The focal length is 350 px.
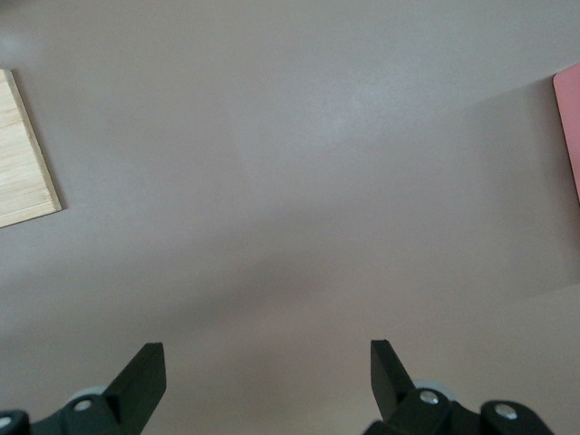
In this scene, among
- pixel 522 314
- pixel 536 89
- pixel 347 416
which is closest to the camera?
pixel 536 89

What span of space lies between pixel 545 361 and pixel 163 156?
28.57 inches

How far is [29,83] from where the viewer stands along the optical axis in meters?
0.563

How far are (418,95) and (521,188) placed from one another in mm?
219

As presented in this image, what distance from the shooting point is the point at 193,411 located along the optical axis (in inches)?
25.31

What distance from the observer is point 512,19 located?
1.669 ft

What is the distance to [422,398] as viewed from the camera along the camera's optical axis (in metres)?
0.106

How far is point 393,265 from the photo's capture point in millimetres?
577

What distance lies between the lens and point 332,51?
1.738 ft

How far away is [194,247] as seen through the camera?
59.1 centimetres

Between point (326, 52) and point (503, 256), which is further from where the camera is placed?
point (503, 256)

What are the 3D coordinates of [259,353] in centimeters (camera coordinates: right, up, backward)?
(-5.7, -23.8, -61.6)

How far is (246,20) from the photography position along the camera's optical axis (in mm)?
529

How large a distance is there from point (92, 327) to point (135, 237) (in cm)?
19.0

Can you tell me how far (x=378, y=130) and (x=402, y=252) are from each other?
7.90 inches

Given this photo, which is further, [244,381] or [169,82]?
[244,381]

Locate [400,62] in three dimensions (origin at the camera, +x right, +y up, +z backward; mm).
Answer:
(163, 236, -527)

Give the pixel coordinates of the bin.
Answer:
[569, 128]
